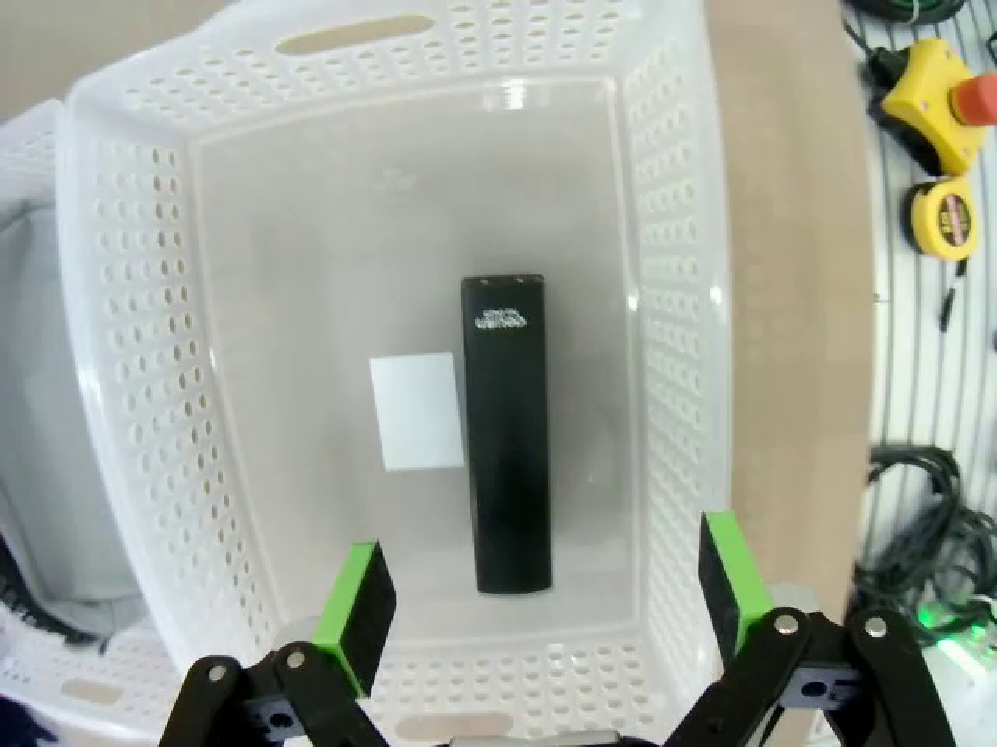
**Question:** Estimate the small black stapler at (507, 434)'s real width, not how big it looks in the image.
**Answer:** I'd put it at 1.1 inches.

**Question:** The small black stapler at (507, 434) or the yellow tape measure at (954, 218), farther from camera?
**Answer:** It would be the yellow tape measure.

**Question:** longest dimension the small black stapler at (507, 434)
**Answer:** 4.4 inches.

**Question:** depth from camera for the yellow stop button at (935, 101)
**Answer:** Its depth is about 10.6 inches.

